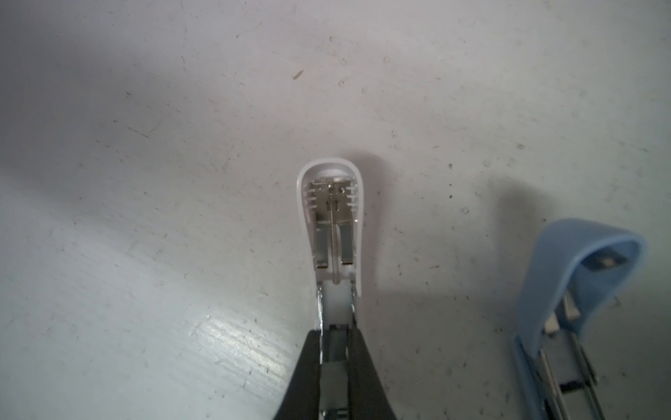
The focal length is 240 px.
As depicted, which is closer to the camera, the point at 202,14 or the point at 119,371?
the point at 119,371

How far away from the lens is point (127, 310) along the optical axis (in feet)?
0.41

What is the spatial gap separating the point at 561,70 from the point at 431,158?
0.317ft

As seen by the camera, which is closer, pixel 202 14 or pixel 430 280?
pixel 430 280

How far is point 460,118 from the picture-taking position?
13.8cm

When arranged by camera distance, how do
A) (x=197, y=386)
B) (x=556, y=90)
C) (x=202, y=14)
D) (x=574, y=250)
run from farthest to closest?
(x=202, y=14), (x=556, y=90), (x=197, y=386), (x=574, y=250)

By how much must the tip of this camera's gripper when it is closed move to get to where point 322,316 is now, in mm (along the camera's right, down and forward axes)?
(-5, -3, 15)

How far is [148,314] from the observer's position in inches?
4.94

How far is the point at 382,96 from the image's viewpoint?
0.469ft

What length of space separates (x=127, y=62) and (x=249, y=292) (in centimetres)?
16.5

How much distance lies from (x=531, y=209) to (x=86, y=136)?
265mm

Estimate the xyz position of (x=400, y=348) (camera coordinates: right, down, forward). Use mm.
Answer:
(33, 66, 117)

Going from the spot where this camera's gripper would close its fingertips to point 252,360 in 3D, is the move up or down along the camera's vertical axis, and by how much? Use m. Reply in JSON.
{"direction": "down", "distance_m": 0.023}

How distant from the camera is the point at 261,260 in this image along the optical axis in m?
0.13

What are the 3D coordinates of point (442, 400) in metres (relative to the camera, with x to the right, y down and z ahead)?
(0.051, 0.087, 0.112)

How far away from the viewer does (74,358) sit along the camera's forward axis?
123 mm

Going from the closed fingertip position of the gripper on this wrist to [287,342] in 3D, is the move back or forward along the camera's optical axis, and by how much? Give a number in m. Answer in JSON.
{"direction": "forward", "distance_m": 0.026}

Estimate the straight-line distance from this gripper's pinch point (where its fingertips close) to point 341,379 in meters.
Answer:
0.02

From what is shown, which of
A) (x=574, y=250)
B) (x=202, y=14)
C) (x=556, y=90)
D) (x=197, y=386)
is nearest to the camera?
(x=574, y=250)

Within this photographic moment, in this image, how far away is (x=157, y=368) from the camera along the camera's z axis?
120 millimetres

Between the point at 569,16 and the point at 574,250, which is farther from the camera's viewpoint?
the point at 569,16

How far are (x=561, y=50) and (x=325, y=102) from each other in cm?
14.7

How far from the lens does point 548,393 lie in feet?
0.33

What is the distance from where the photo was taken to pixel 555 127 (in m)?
0.13

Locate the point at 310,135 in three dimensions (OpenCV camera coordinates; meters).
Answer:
(-0.014, -0.039, 0.140)

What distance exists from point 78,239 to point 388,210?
0.582 ft

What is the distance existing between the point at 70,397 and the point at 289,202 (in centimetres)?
14.4
